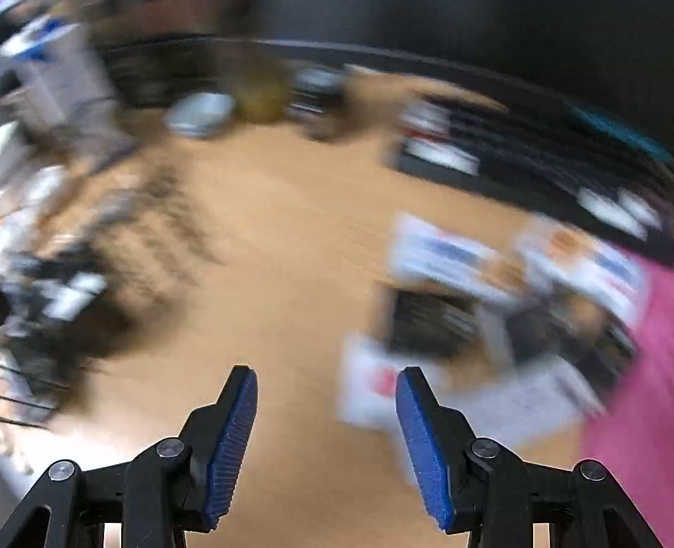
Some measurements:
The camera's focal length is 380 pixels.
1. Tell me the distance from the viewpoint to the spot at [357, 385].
0.242 m
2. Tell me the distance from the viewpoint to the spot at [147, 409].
0.246 m
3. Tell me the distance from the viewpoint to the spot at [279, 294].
0.287 m
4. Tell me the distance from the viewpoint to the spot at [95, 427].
0.241 m
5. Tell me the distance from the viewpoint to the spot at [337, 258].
0.299 m
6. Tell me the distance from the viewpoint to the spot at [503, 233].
0.294 m
